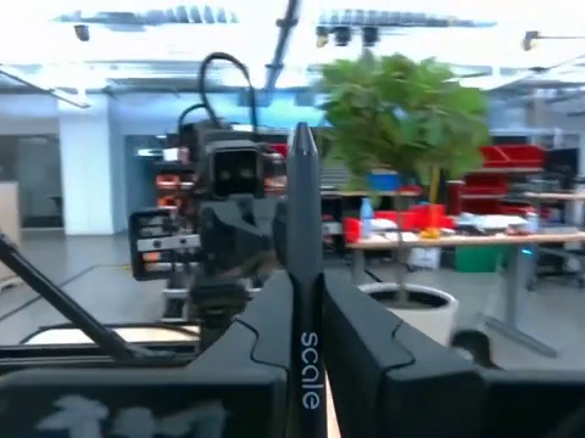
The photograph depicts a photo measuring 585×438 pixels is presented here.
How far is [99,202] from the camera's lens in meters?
5.131

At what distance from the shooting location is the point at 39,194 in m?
4.899

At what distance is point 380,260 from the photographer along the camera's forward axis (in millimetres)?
4014

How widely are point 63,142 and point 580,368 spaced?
5.658m

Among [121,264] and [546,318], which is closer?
[546,318]

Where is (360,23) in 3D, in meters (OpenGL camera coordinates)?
(0.703, 2.056, -4.185)

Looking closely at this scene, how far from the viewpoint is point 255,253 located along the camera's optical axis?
0.914ft

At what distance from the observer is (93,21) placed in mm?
3865

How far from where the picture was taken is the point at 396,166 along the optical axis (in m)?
0.523

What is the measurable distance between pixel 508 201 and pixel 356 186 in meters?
4.040

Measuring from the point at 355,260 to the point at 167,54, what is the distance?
11.189 feet

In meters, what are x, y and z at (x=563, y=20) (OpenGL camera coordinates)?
(2.845, 2.098, -4.317)

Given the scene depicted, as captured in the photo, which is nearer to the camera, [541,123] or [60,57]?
[60,57]

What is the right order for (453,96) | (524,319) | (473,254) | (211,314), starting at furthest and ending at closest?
(473,254) > (524,319) > (211,314) > (453,96)

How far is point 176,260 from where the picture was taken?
0.336 metres

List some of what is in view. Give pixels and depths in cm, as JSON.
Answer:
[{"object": "dark pen", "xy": [302, 200], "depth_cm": 10.4}]

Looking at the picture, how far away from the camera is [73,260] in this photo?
4.335 m

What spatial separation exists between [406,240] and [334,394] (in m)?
2.365
